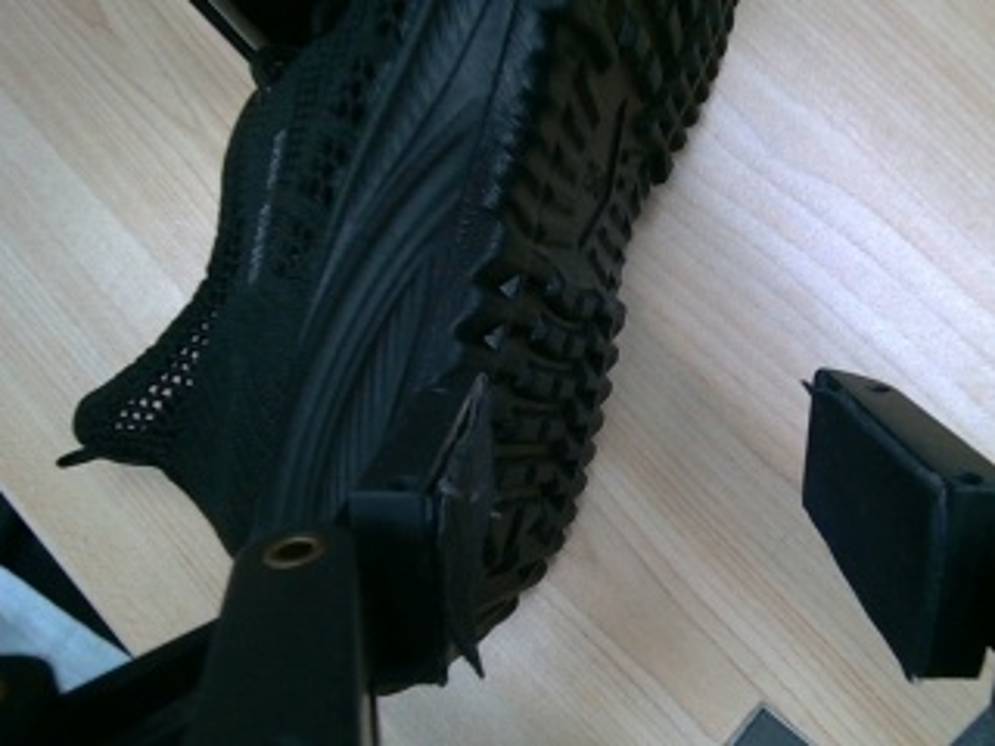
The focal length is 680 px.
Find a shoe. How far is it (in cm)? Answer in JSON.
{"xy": [458, 132], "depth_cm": 11.9}
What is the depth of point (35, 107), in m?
0.219
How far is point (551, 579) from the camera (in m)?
0.191
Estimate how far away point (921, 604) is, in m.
0.073
